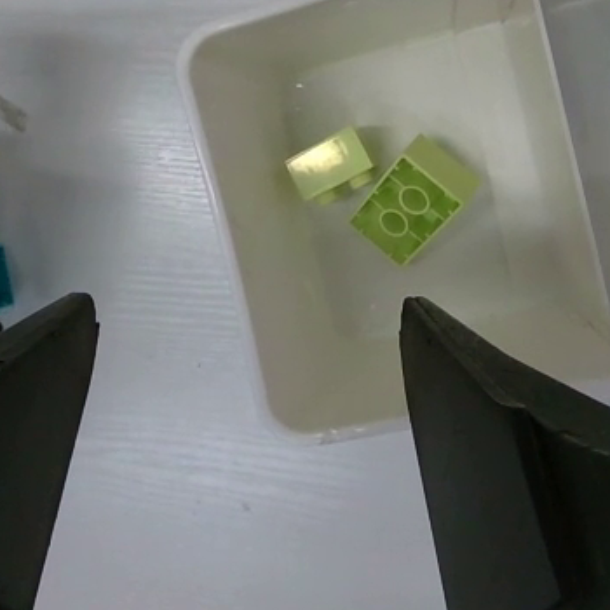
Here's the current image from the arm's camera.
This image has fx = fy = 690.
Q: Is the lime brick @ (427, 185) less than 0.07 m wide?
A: Yes
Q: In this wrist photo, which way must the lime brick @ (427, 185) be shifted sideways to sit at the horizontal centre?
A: Left
